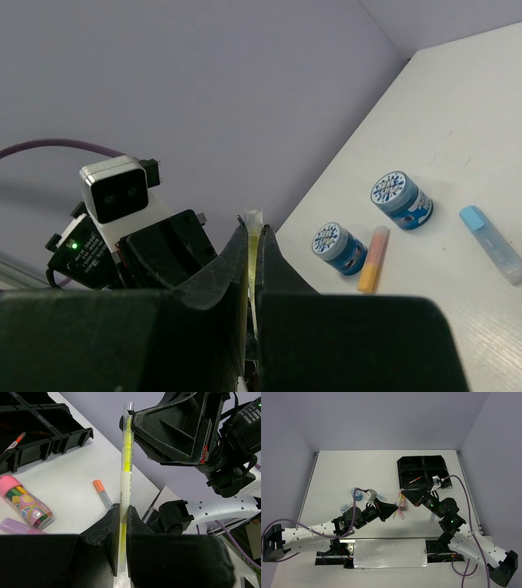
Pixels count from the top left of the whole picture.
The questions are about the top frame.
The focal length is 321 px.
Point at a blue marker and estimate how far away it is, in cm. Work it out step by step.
Pixel: (489, 243)
Edge pixels: (485, 251), (503, 237)
Size in the image = sqrt((503 - 485)^2 + (251 - 237)^2) = 23 px
Real size ≈ 2.5 cm
Distance from the camera = focal length * real size / size in the image = 321 * 2.5 / 23 = 34.9 cm
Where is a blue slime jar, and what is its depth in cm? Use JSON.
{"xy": [399, 199], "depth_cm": 45.7}
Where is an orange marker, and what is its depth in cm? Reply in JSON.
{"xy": [373, 259], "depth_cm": 49.5}
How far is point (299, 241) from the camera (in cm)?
71.8
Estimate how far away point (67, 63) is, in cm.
63.9
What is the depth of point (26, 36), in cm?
60.9
